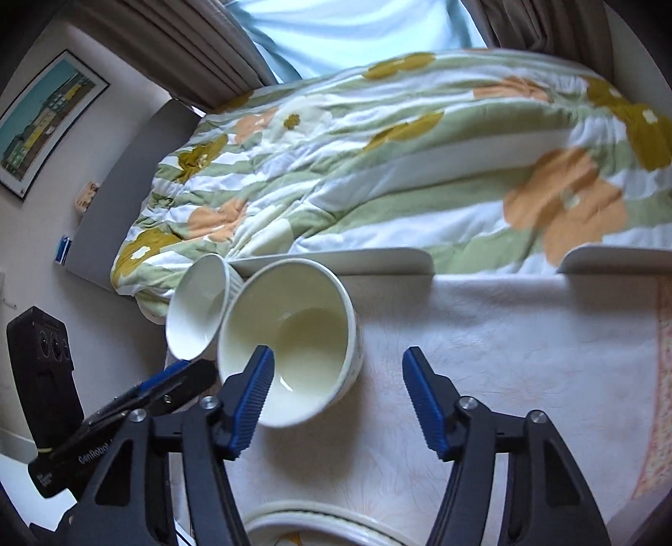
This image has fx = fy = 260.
Operator: Give the depth of the flowered quilt near (399, 168) relative to the camera.
Robot: I'd estimate 0.428 m.
Operator: From where the camera sits, does pixel (250, 390) lie nearer than the cream bowl near (294, 340)?
Robot: Yes.
Operator: Estimate how far from the lens the cloth-covered table near (504, 336) is.
Robot: About 0.147 m.
Operator: Work out which of pixel (334, 86) and the white bowl near (198, 311) is closer to the camera.
Robot: The white bowl near (198, 311) sits closer.
Operator: Which one is closer to the lens, pixel (398, 110) or pixel (350, 79), in this image?
Robot: pixel (398, 110)
Operator: Taking pixel (249, 422) as the reference, how far behind it is pixel (420, 233) in depth?
Robot: Just about 0.334 m.
Operator: What is the Euclidean distance between the flowered quilt near (399, 168) and the cloth-covered table near (504, 336)?
Robot: Somewhere around 0.377 m.
